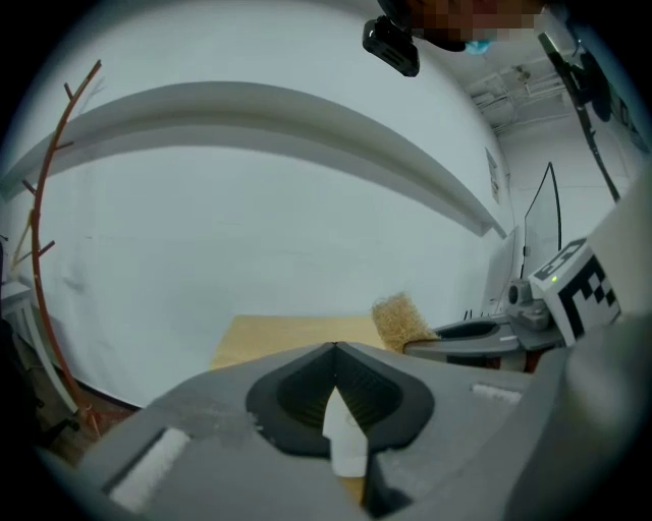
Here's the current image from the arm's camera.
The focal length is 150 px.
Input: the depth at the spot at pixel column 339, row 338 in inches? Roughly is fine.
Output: 17 inches
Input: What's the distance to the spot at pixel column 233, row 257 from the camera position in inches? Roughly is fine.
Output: 18 inches
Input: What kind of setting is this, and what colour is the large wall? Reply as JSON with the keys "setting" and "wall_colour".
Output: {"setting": "indoors", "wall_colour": "white"}
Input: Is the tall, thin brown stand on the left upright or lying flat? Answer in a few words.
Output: Upright, leaning slightly
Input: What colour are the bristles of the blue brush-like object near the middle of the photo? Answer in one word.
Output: Tan
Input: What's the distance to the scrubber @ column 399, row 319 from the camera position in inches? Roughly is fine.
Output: 6 inches
